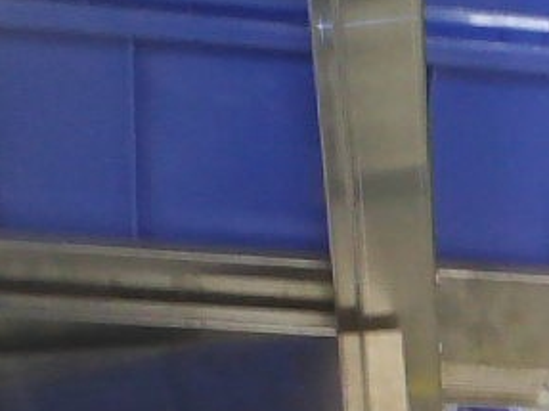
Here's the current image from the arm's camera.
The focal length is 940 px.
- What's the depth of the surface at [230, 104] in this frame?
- 61.7 centimeters
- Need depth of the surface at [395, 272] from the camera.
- 56.5 centimeters
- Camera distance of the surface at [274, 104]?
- 61.3 centimeters
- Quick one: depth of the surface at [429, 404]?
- 58.6 centimeters
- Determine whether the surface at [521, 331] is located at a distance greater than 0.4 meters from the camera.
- Yes
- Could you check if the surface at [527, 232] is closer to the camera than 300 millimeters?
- No
